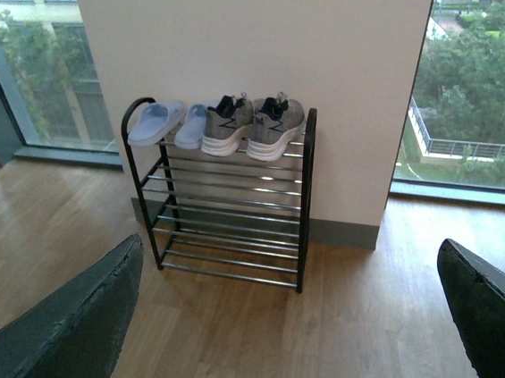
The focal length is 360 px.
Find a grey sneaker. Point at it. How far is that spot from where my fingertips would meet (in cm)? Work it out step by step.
Where the fingertips would meet: at (290, 247), depth ≈ 10.0 cm
Grey sneaker: at (278, 121), depth ≈ 84.6 cm
Forward = object depth - fingertip depth = 84.6 - 10.0 = 74.6 cm
Right of the fingertips ≈ 3.1 cm
Down from the fingertips ≈ -13.3 cm
Straight-line distance = √(forward² + right² + down²) = √(74.6² + 3.1² + (-13.3)²) = 75.8 cm
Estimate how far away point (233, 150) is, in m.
0.903
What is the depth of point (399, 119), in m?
0.927
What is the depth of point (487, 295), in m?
0.080
